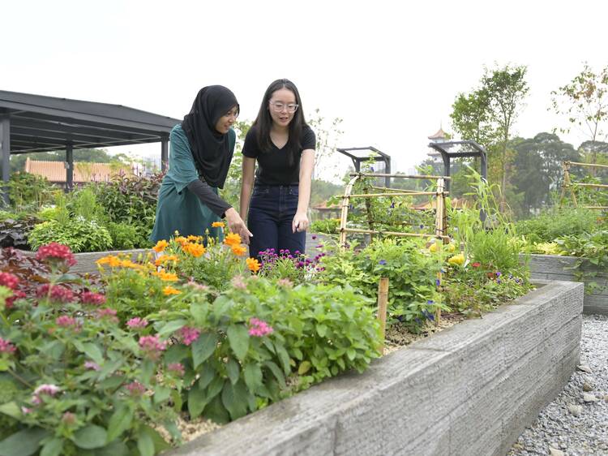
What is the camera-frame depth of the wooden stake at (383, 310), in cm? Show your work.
Edges: (387, 277), (383, 337)
True span across the view ≈ 23.3 cm
Span in pixels = √((387 - 383)² + (337 - 277)²) = 60 px
Focal length ≈ 520 px
Depth = focal length × true span / span in pixels = 520 × 23.3 / 60 = 201.9 cm
